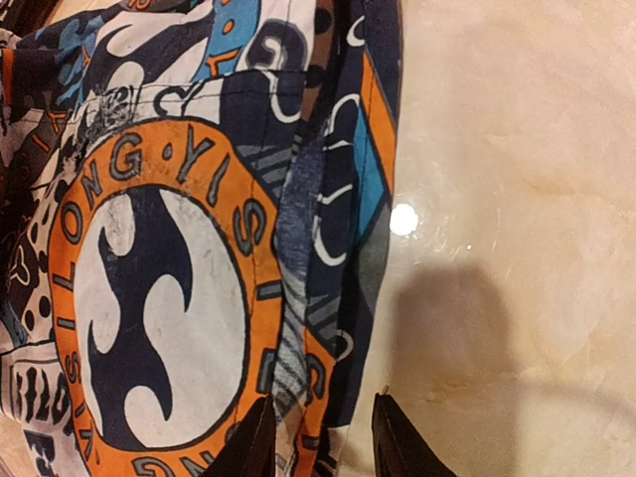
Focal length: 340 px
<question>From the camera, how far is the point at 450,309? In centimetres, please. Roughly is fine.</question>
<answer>It's roughly 10 centimetres from the lens.</answer>
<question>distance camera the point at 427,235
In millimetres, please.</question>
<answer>Depth: 104 millimetres.</answer>
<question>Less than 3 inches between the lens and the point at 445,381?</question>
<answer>No</answer>
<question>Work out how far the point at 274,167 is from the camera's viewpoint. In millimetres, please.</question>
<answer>I'd estimate 116 millimetres.</answer>
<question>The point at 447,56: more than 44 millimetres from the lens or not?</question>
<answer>Yes</answer>
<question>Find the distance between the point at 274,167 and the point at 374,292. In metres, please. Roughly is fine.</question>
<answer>0.05 metres</answer>
